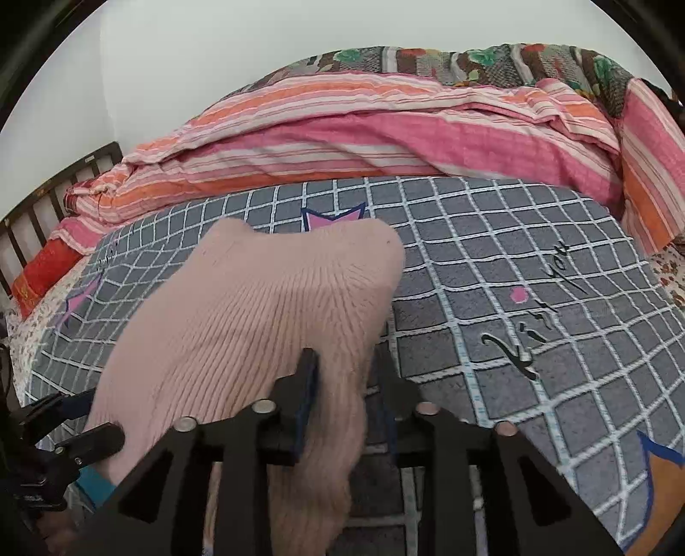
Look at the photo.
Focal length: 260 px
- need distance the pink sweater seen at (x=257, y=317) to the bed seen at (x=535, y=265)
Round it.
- 10 in
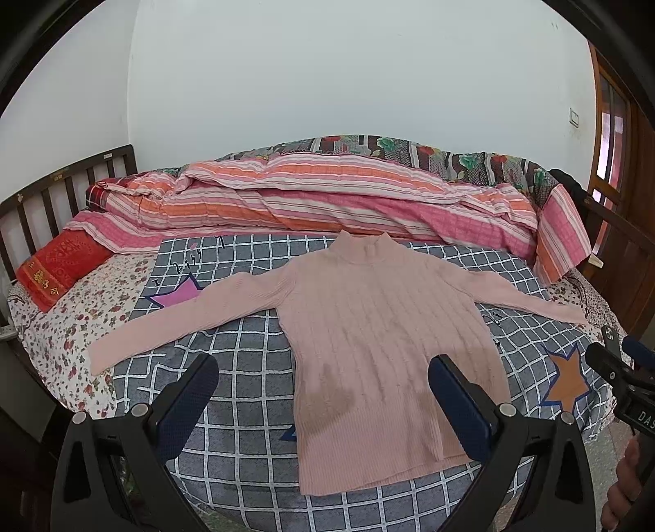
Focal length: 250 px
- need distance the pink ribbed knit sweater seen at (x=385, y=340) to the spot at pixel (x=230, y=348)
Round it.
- 9 in
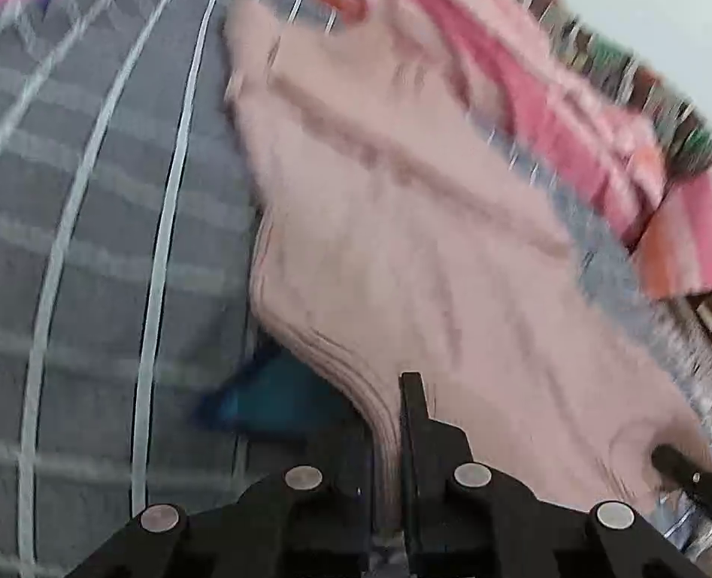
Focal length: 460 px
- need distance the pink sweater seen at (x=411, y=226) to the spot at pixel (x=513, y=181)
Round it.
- 11 in
